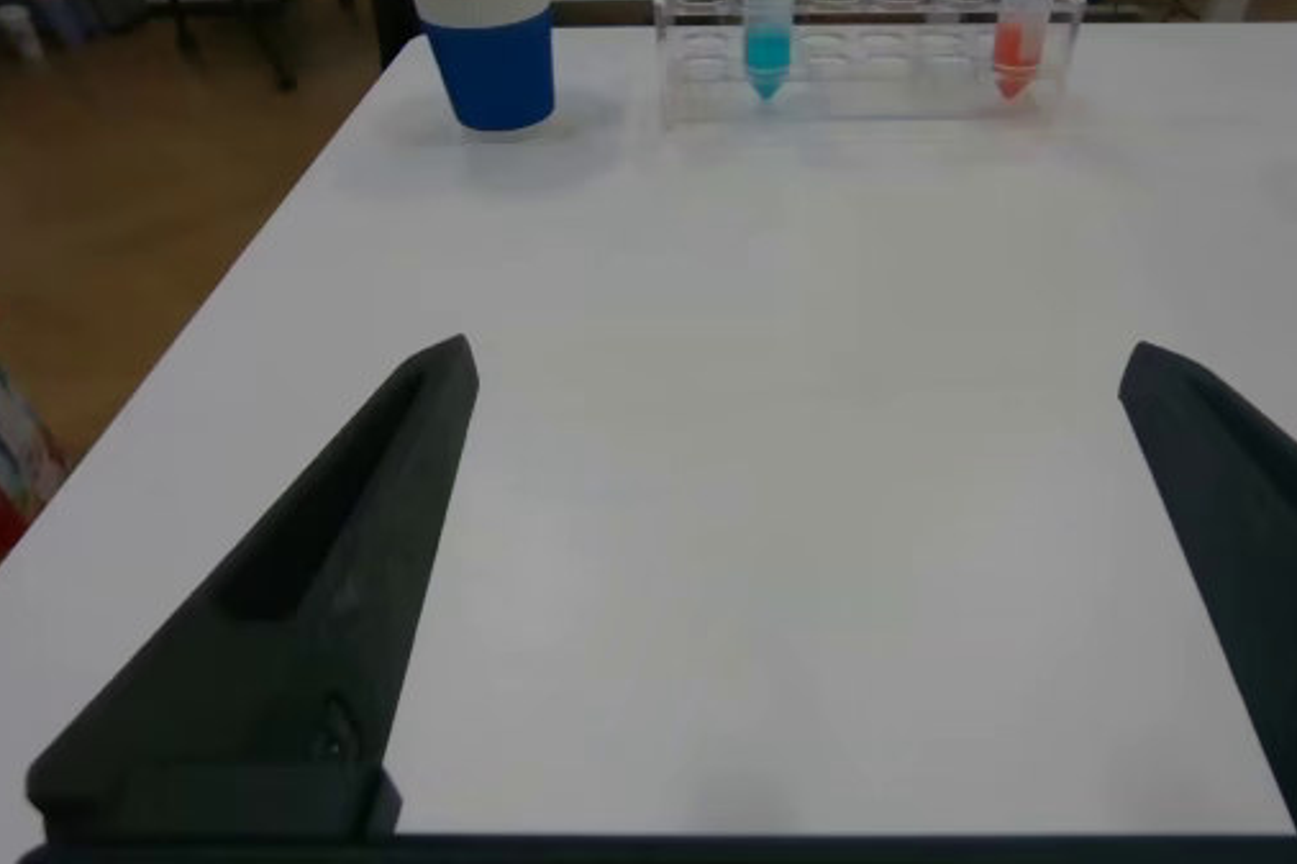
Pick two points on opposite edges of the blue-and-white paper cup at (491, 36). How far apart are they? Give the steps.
Actual span ≈ 6.3 cm
Endpoints: (428, 38), (548, 35)
Span in pixels = √((548 − 428)² + (38 − 35)²) = 120 px
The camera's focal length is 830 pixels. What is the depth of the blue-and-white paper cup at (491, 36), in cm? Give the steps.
Depth = focal length × actual span / span in pixels = 830 × 6.3 / 120 = 43.6 cm
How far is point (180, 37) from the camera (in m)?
2.576
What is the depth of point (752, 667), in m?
0.243
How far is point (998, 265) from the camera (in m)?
0.389
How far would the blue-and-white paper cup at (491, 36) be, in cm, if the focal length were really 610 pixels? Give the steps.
Depth = focal length × actual span / span in pixels = 610 × 6.3 / 120 = 32.0 cm
